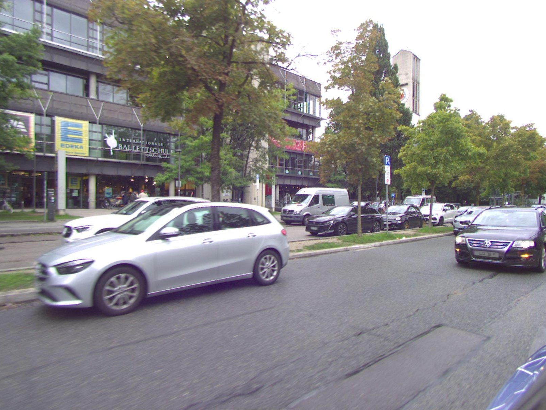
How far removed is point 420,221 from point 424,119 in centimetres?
586

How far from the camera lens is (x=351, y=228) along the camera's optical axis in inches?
625

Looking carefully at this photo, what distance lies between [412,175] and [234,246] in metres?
15.4

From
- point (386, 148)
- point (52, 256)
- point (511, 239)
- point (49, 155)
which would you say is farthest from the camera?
point (386, 148)

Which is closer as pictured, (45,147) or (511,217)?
(511,217)

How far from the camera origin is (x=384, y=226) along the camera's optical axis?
17658 mm

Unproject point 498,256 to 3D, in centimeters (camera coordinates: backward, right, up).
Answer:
(-792, 509, -111)

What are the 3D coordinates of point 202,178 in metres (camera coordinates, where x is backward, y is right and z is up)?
(-27.52, -5.78, 2.10)

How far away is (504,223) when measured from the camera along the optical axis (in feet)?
28.7

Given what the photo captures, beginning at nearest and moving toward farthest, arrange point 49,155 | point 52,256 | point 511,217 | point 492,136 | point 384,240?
1. point 52,256
2. point 511,217
3. point 384,240
4. point 492,136
5. point 49,155

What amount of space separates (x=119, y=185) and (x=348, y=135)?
1412 inches

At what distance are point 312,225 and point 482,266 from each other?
7954 millimetres

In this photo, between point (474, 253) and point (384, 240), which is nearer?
point (474, 253)

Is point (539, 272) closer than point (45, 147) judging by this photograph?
Yes

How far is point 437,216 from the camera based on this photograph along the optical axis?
2257cm

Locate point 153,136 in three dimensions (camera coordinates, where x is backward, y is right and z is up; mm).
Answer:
(-38155, -13728, 7522)

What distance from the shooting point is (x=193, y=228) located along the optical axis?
636 centimetres

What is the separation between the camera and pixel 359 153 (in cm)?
1360

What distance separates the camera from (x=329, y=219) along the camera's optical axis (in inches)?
595

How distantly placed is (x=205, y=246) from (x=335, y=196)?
20.0 metres

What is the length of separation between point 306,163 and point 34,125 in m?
37.1

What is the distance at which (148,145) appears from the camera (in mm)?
38244

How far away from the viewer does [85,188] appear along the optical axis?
30174 mm
